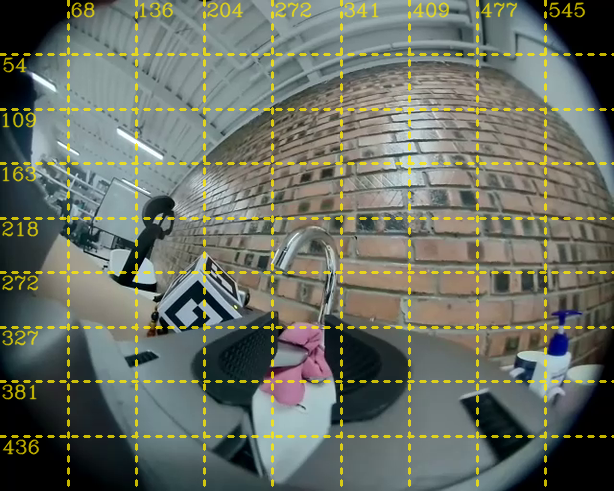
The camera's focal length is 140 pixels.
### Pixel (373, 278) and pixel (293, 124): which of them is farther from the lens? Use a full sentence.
Measured from the camera, the farther of pixel (373, 278) and pixel (293, 124) is pixel (293, 124).

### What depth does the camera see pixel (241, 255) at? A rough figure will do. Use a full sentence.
The depth at pixel (241, 255) is 20 in.

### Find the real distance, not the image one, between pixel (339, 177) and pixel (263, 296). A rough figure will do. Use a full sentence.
In the real scene, pixel (339, 177) and pixel (263, 296) are separated by 17 in, point to point.

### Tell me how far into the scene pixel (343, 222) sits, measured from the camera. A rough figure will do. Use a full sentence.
Measured from the camera, pixel (343, 222) is 14 in away.

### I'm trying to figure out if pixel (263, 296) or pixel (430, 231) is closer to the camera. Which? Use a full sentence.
Measured from the camera, the closer of pixel (263, 296) and pixel (430, 231) is pixel (430, 231).

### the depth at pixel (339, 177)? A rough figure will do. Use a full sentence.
The z-distance from the camera to pixel (339, 177) is 16 in.

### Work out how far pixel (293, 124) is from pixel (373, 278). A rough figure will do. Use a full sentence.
The 3D distance between pixel (293, 124) and pixel (373, 278) comes to 34 in.

